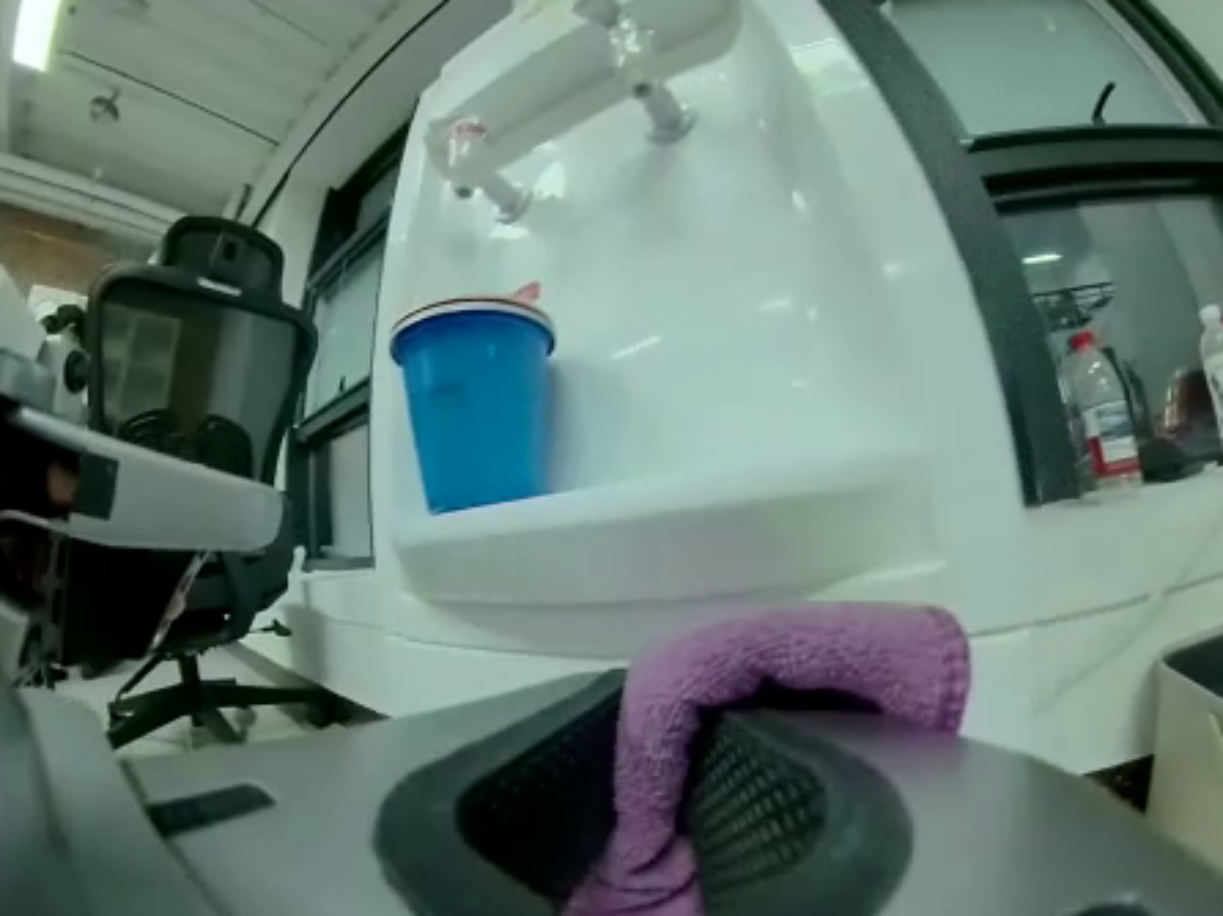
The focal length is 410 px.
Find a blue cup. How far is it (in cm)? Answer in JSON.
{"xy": [475, 357], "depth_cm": 14.5}
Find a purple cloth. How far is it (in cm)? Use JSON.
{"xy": [900, 659], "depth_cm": 6.3}
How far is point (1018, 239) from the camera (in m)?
0.604
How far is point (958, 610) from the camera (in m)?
0.096
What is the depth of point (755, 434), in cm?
15.2
